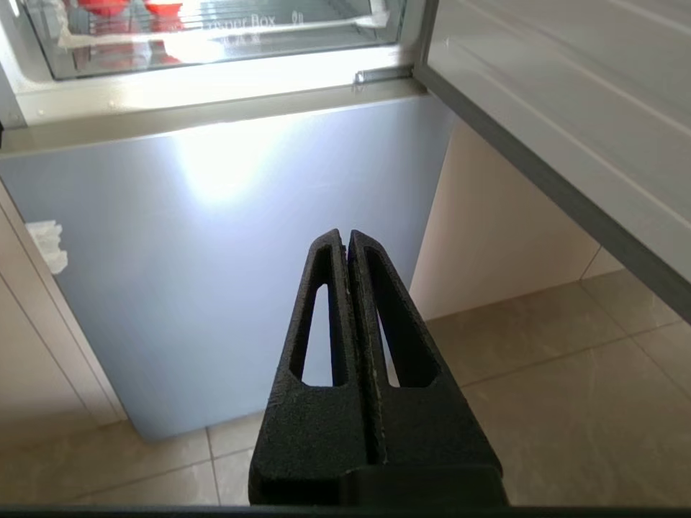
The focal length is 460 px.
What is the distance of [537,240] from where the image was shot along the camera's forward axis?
1154 mm

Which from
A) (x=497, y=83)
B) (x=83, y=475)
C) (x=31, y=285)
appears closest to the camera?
(x=497, y=83)

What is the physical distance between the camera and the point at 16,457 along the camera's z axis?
101.9 cm

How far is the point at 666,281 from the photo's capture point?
1.188 feet

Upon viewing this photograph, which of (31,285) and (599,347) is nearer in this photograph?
(31,285)

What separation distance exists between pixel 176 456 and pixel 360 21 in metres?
0.981

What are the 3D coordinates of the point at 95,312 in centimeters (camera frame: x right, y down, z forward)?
(-39.8, 8.5, 70.5)

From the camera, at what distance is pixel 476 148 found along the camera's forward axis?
2.799ft

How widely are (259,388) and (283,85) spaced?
67.2 cm

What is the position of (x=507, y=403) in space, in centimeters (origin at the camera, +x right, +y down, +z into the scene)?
(40.6, 36.8, 121.3)

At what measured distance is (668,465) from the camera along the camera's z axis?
1.129 metres

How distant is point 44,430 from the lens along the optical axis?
99.6cm

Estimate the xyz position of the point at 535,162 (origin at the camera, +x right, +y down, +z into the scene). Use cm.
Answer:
(18.1, -9.2, 46.1)

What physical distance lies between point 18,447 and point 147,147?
0.893 m

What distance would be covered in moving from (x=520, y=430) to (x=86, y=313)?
100.7 centimetres

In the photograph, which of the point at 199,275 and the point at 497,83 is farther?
the point at 199,275

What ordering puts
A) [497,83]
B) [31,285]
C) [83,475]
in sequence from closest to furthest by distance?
[497,83]
[31,285]
[83,475]

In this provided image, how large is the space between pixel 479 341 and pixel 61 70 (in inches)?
46.37

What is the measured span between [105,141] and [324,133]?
0.283m

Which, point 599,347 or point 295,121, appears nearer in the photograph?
point 295,121

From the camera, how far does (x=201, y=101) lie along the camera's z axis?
60.3 centimetres

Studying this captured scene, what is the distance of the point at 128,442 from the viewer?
3.497 feet

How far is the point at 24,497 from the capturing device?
94.7 centimetres
